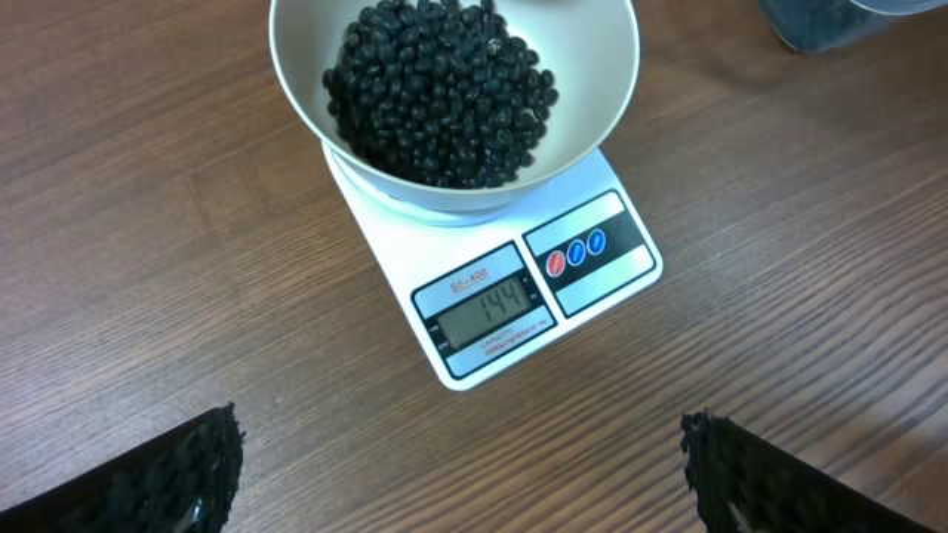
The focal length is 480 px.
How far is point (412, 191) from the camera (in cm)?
19.9
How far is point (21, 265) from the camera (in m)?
0.271
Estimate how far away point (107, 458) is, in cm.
25.2
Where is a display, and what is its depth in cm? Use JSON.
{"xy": [501, 302], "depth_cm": 27.3}
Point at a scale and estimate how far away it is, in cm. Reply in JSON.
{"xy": [505, 274], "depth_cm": 27.6}
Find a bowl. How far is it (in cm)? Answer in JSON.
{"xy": [581, 31], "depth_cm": 26.2}
